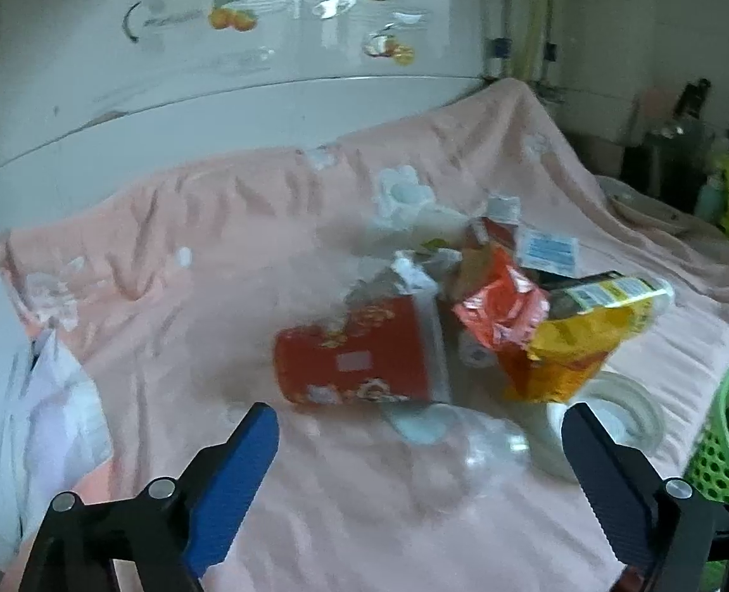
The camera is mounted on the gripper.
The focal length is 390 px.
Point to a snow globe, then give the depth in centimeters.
No snow globe in view.
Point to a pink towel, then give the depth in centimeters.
column 353, row 557, 18.7 centimeters
